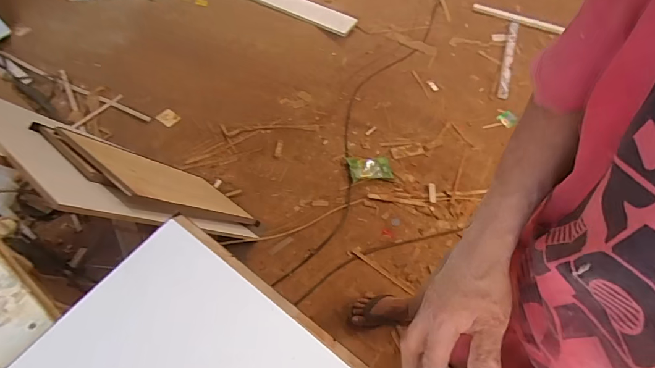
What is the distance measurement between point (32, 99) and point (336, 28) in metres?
1.392

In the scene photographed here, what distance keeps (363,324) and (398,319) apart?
0.104 metres

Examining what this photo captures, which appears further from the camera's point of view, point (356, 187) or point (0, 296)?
point (356, 187)

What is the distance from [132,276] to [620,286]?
43.9 centimetres

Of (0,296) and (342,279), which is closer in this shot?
(0,296)

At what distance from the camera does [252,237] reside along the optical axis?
1.224 metres

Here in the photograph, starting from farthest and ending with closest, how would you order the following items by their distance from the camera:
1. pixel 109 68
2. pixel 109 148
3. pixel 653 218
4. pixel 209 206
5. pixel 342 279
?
pixel 109 68 > pixel 342 279 > pixel 209 206 > pixel 109 148 > pixel 653 218

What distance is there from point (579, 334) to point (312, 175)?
1225 mm

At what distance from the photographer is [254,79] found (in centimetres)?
167.4

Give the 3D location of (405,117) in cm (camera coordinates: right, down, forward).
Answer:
(33.6, -28.6, 162.0)

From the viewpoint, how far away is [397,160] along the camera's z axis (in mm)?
1502

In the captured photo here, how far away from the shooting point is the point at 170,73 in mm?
1625

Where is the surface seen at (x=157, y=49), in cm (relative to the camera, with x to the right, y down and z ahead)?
(-75.1, -59.8, 166.8)

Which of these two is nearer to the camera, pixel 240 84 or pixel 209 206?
pixel 209 206

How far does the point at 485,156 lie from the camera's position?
151.1cm

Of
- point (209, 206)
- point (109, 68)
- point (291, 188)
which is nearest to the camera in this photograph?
point (209, 206)

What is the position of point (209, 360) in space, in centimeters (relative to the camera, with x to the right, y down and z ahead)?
(-12.9, 19.3, 41.1)

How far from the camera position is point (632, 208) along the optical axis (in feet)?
0.677

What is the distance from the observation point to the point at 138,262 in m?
0.424

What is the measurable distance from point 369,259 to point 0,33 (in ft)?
6.186

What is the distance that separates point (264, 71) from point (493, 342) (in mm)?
1569

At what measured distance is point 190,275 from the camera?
1.402ft

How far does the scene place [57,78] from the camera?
165.8 cm
